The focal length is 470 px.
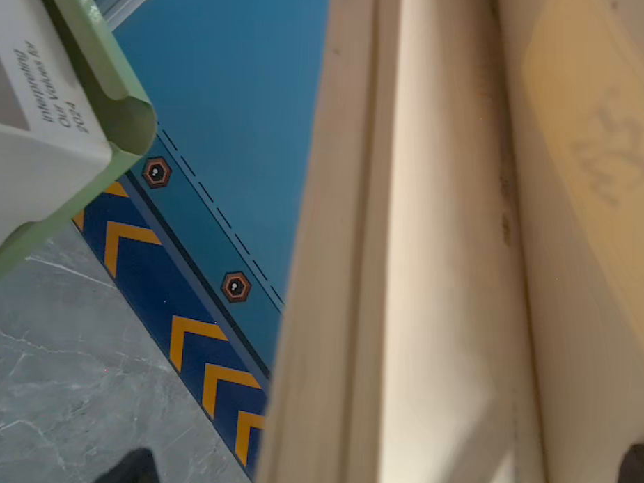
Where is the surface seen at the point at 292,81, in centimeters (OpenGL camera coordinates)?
(-3.8, 21.4, -66.6)

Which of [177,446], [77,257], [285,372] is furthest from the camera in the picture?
[77,257]

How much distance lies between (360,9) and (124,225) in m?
0.743

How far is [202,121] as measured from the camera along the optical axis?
0.705 meters

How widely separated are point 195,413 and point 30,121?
0.573m

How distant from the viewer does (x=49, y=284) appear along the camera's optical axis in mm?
606

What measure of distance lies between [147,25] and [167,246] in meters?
0.302

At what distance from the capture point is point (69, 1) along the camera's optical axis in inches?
7.97

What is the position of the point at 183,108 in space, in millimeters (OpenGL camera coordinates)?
(-195, 184, -709)

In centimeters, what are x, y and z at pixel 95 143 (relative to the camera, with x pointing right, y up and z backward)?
(-8.1, 3.4, -18.4)

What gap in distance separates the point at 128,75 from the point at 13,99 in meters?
0.047

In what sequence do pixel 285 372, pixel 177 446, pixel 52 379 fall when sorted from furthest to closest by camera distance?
pixel 177 446 > pixel 52 379 > pixel 285 372

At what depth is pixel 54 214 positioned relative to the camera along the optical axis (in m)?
0.204

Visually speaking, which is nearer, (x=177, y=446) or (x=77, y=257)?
(x=177, y=446)

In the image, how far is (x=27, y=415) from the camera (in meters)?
0.503

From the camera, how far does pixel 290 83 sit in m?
0.667

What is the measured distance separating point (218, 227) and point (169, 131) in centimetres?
14.9

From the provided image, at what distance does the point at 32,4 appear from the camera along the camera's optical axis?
7.87 inches

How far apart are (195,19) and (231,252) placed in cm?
31.7

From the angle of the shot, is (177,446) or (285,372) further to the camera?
(177,446)

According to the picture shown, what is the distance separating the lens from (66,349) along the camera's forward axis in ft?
1.891

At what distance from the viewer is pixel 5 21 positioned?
182mm
